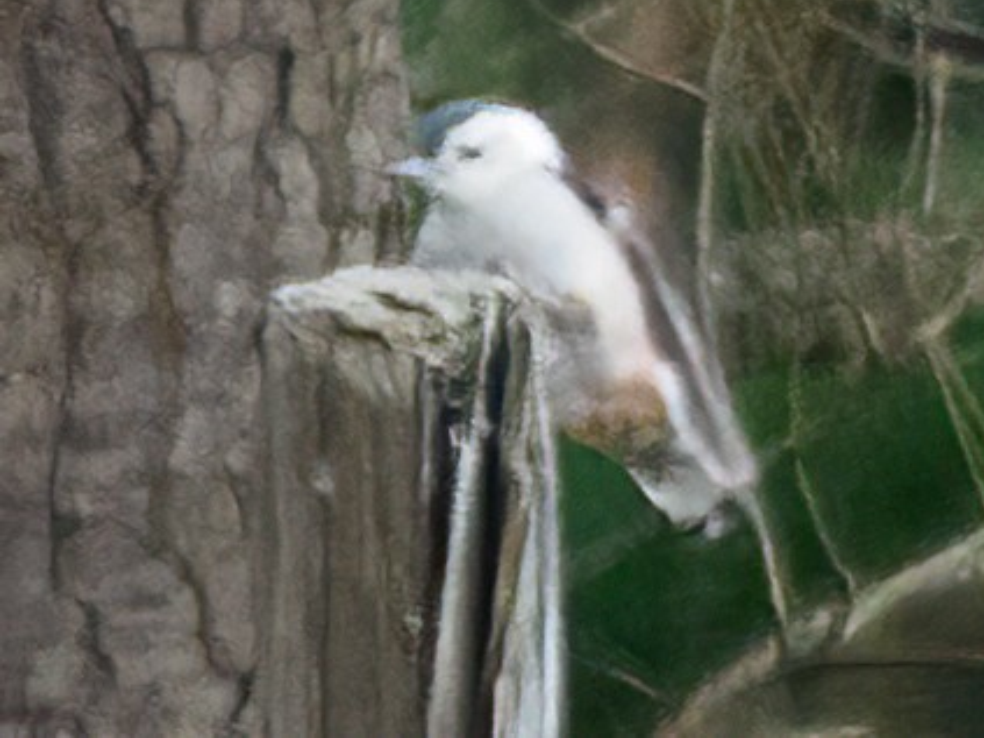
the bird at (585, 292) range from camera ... 71.9 cm
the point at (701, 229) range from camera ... 72.5 cm
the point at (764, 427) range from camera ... 73.1 cm
